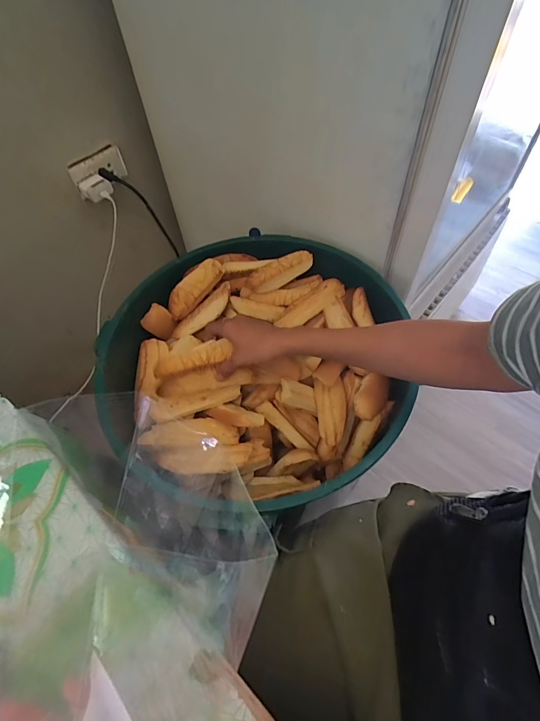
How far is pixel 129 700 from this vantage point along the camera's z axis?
264mm

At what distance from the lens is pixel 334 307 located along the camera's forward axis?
55.8 cm

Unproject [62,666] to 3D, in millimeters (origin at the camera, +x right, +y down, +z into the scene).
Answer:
(-145, 213, 273)

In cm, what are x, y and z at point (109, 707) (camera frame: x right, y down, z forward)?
(-10.6, 22.9, 25.8)

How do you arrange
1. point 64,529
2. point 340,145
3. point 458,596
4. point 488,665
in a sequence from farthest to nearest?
point 340,145 → point 64,529 → point 458,596 → point 488,665

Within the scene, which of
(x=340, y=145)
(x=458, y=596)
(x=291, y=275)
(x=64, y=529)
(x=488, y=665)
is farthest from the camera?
(x=291, y=275)

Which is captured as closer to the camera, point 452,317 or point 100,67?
point 100,67

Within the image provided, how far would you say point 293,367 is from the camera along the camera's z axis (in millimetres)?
591

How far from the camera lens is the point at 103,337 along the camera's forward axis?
0.555 metres

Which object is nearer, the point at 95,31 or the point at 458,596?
the point at 458,596

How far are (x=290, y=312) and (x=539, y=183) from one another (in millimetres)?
1299

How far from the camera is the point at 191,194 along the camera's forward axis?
2.840 ft

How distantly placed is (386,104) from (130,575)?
20.82 inches

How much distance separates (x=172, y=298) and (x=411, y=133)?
41.7 cm

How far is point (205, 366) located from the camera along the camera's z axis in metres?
0.540

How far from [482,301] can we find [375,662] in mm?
1080

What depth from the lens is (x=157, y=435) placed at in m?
0.546

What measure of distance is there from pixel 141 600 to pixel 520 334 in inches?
13.97

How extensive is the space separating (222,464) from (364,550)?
0.721 feet

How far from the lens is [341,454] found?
0.555 meters

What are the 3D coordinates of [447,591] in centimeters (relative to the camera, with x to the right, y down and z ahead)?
(14.4, 18.7, 31.0)

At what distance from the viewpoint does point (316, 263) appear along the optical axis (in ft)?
2.096

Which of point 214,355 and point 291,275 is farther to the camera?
point 291,275
